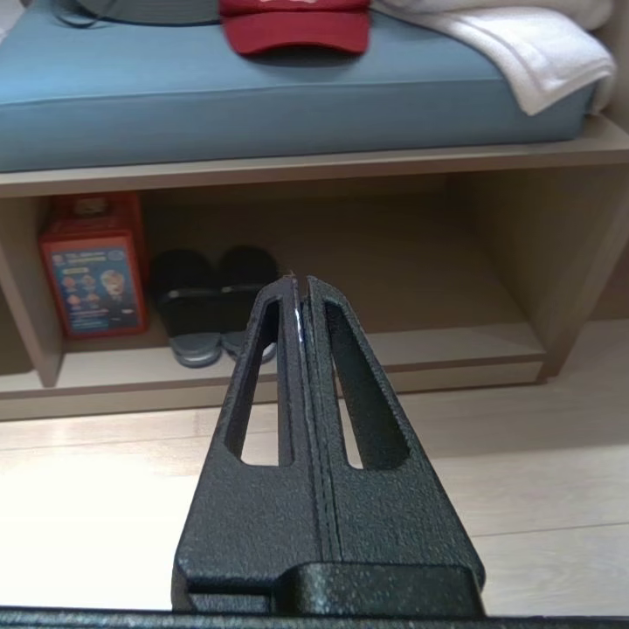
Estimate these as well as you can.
Which way, rightward or leftward in the camera's view, must the red cap at <312, 27> be slid to knock into the slipper at <183, 278>?
=> leftward
If this photo were turned upside down, would the red cap at <312, 27> show up to the right or left of the slipper at <183, 278>?
=> left
